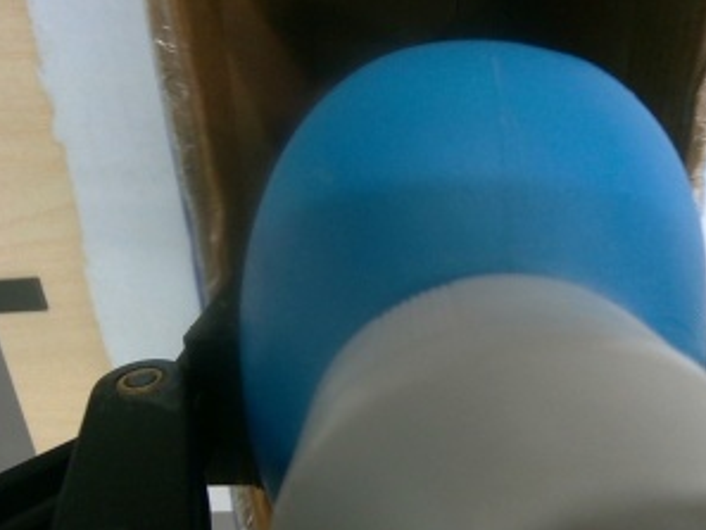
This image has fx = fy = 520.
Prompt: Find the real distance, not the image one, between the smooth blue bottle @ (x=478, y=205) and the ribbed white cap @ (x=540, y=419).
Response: 3.4 cm.

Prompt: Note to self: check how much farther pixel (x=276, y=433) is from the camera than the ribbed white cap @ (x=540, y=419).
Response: 3.4 cm.

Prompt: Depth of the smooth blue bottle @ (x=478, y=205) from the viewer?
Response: 7.4 cm.

